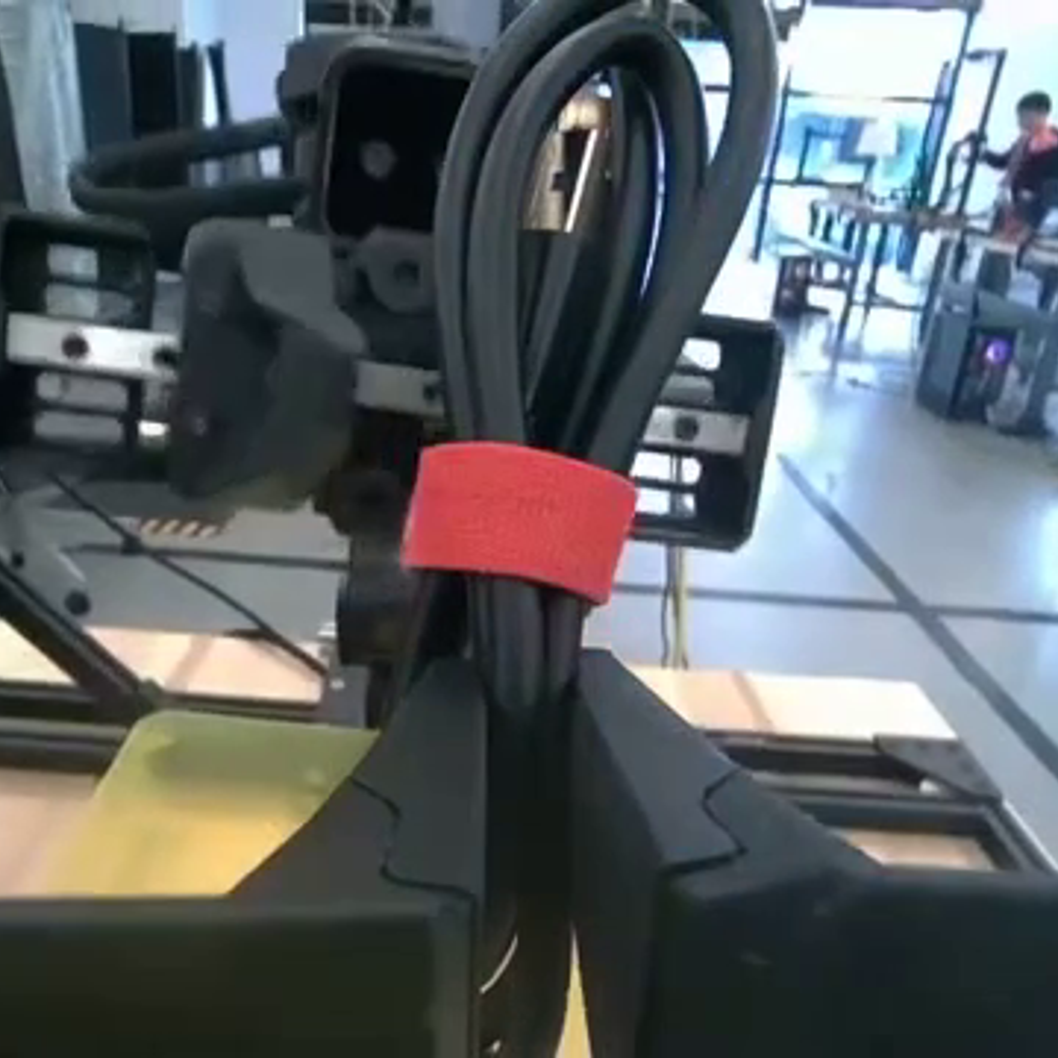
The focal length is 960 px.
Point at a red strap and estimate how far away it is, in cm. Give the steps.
Pixel: (518, 509)
Opposite edges: (412, 496), (623, 537)
Size in the image = √((623 - 412)² + (537 - 496)²) = 215 px
Actual size ≈ 2.3 cm
Depth = focal length × actual size / size in the image = 960 × 2.3 / 215 = 10.3 cm
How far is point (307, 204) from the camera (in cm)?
23.3
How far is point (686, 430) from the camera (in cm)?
22.9
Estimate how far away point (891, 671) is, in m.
2.438
